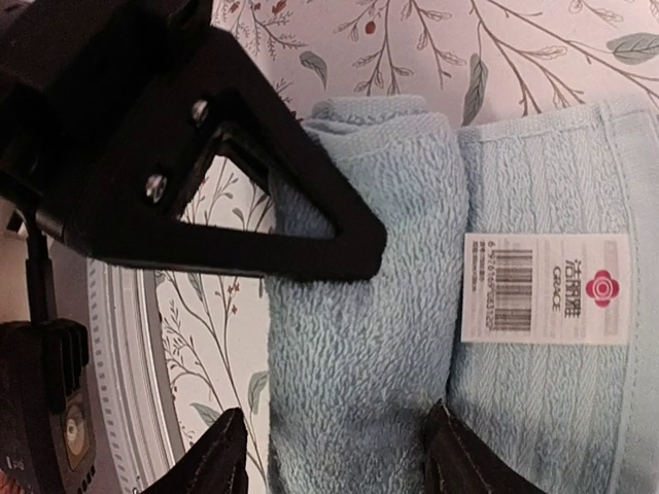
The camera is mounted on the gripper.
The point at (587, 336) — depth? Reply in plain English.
The depth of the point at (587, 336) is 7.9 centimeters.
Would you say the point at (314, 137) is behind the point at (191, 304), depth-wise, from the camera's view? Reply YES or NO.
NO
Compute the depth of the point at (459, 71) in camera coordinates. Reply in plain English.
The photo places the point at (459, 71) at a depth of 11.9 centimeters.
